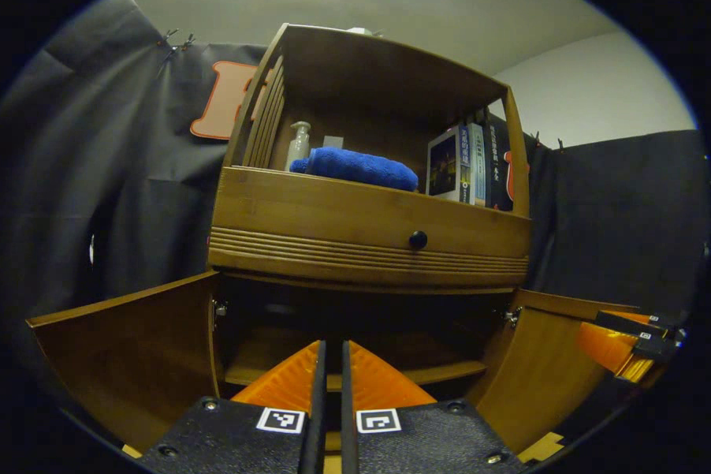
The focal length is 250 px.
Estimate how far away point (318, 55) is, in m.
0.462
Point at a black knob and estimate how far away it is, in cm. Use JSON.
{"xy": [418, 239], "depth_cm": 31.8}
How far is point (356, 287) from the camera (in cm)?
32.0
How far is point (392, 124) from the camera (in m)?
0.697
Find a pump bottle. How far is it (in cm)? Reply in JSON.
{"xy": [299, 145], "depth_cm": 53.4}
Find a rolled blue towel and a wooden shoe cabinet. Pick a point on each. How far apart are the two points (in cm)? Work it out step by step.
Rolled blue towel: at (356, 167), depth ≈ 34.7 cm
Wooden shoe cabinet: at (370, 215), depth ≈ 32.2 cm
Offset in the image plane ≈ 8.1 cm
Depth offset = 34.7 - 32.2 = 2.5 cm
Distance = √(offset in the image plane² + depth offset²) = √(8.1² + 2.5²) = 8.5 cm
